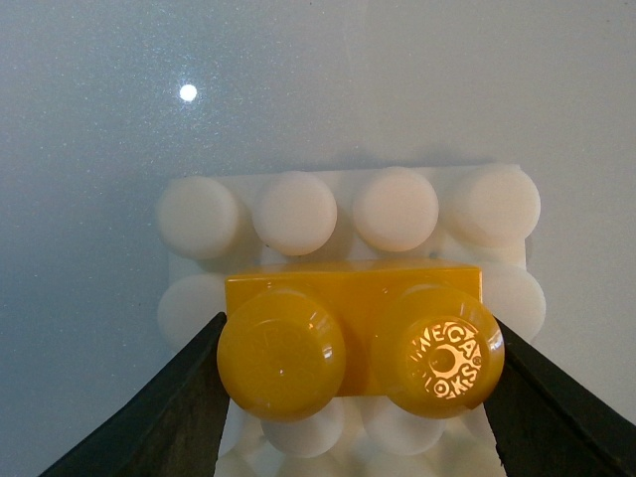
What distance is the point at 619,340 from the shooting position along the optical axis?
5.60 inches

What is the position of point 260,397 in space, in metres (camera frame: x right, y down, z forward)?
(-0.011, 0.030, 0.076)

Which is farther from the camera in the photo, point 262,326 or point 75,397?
point 75,397

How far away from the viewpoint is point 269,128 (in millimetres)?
148

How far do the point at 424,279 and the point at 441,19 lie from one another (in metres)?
0.111

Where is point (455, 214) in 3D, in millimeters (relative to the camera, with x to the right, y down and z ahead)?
(43, -9, 123)

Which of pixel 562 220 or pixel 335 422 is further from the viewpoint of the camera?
pixel 562 220

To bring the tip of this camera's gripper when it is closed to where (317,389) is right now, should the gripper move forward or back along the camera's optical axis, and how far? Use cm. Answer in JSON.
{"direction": "back", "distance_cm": 2.6}

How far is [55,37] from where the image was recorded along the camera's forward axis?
0.498ft

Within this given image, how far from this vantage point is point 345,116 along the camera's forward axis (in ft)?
0.481

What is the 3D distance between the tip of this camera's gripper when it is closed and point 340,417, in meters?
0.036

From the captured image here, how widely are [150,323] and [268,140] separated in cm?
8.1

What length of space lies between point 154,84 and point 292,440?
0.444ft

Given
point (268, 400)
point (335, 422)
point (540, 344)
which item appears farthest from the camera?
point (540, 344)

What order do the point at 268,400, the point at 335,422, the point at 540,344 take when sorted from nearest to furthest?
the point at 268,400 → the point at 335,422 → the point at 540,344

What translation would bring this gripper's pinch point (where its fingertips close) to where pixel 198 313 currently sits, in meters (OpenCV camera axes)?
(-0.045, 0.000, 0.018)

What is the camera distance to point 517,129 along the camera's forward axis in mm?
145

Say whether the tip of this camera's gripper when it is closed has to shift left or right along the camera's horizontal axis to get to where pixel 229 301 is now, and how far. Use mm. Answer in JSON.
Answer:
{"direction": "left", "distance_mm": 29}

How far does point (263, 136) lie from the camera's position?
0.148 metres

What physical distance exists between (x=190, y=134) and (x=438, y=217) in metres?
0.095

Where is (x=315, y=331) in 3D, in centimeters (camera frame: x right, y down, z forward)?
(0.0, 1.7, 7.7)

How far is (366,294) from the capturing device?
0.089 m

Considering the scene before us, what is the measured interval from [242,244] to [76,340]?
77 mm

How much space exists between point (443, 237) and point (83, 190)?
0.436 ft

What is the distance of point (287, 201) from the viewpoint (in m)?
0.119

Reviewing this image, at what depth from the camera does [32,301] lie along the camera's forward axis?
149 mm
